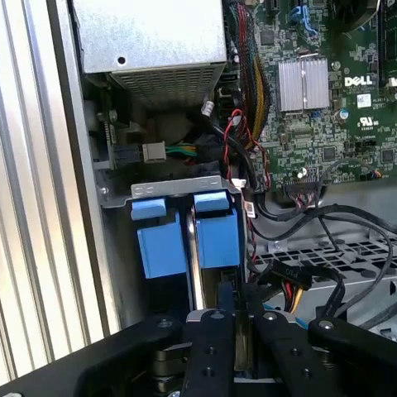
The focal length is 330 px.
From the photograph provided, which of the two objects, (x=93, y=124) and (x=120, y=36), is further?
(x=93, y=124)

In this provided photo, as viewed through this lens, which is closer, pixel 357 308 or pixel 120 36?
pixel 120 36

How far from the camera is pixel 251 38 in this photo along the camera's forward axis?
21.8 centimetres

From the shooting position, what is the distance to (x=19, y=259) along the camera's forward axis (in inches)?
12.99

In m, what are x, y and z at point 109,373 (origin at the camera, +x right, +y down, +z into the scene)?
(-0.024, 0.048, 0.090)

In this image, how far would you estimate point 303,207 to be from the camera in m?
0.302

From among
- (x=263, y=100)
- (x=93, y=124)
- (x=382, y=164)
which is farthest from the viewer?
(x=382, y=164)

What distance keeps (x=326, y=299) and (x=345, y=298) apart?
14 mm

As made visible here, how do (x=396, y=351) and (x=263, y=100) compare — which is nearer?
(x=396, y=351)

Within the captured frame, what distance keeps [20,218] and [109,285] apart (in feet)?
0.695

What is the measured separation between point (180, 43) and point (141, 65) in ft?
0.065

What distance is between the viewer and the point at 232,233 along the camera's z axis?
0.551 feet

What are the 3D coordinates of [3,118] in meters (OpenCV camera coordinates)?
(-0.181, -0.075, 0.310)

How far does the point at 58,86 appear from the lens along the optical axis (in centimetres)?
30.9

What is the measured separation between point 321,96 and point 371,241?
154 millimetres

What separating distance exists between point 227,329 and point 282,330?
0.018 m

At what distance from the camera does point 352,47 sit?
289 mm

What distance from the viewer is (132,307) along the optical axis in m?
0.209

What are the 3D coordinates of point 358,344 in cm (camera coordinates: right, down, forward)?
(4.7, 4.3, 9.3)

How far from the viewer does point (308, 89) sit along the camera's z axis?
0.935ft

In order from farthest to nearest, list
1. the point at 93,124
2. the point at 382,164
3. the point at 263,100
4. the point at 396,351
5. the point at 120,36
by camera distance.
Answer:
the point at 382,164 → the point at 263,100 → the point at 93,124 → the point at 120,36 → the point at 396,351

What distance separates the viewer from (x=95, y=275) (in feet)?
0.516

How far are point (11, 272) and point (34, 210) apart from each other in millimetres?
69
